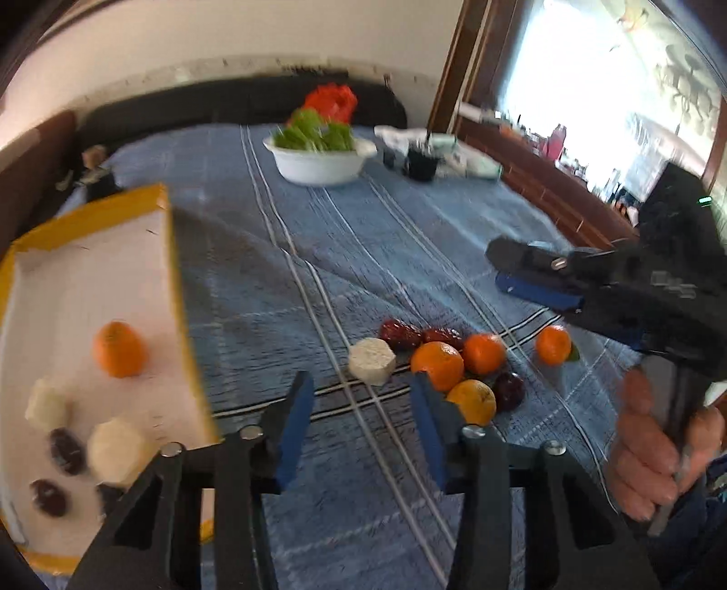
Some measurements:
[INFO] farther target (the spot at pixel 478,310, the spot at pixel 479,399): spot at pixel 478,310
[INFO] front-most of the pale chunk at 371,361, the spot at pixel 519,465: spot at pixel 519,465
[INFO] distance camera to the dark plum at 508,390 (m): 0.169
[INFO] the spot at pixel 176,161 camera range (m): 0.342
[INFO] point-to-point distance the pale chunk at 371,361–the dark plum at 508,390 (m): 0.099
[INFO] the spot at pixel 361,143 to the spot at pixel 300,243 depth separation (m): 0.105
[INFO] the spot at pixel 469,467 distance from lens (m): 0.063
